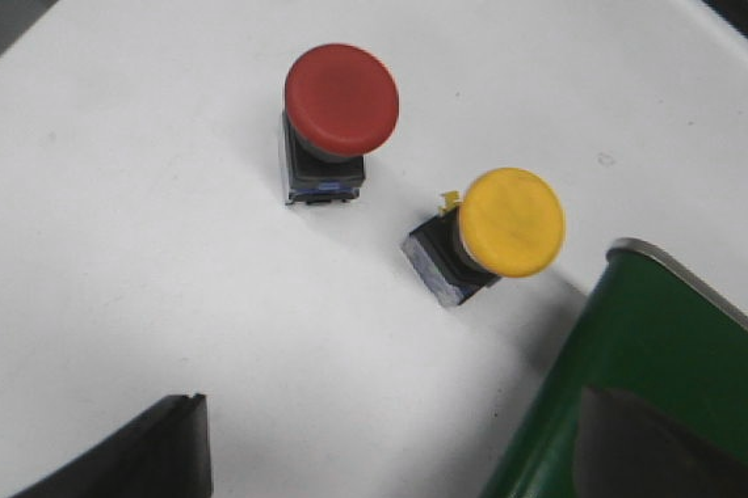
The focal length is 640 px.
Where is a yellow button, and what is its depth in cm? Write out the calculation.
Pixel: (511, 210)
Endpoints: (463, 198), (560, 246)
Size in the image = √((560 − 463)² + (246 − 198)²) = 108 px
Actual size ≈ 3.7 cm
Distance from the camera = focal length × actual size ÷ size in the image = 640 × 3.7 ÷ 108 = 21.9 cm
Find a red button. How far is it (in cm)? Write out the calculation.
Pixel: (341, 95)
Endpoints: (288, 73), (394, 126)
Size in the image = √((394 − 288)² + (126 − 73)²) = 119 px
Actual size ≈ 3.8 cm
Distance from the camera = focal length × actual size ÷ size in the image = 640 × 3.8 ÷ 119 = 20.4 cm
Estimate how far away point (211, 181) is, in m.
0.270
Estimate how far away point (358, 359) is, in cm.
27.4
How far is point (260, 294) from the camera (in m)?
0.268
